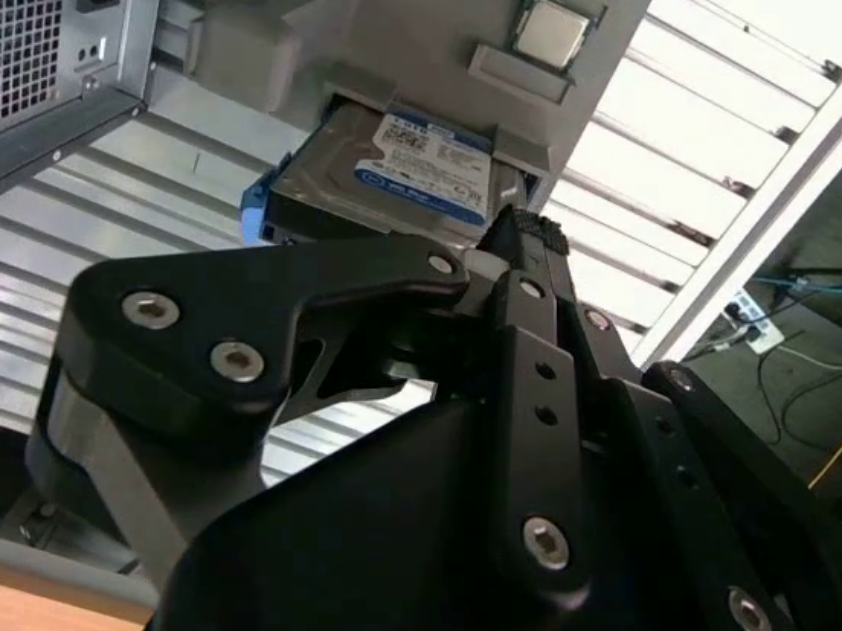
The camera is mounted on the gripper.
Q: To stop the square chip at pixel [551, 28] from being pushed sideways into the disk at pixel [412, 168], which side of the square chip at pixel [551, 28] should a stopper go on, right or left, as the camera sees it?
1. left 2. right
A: 1. left
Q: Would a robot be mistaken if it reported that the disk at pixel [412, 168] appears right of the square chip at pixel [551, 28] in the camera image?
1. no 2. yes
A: 2. yes
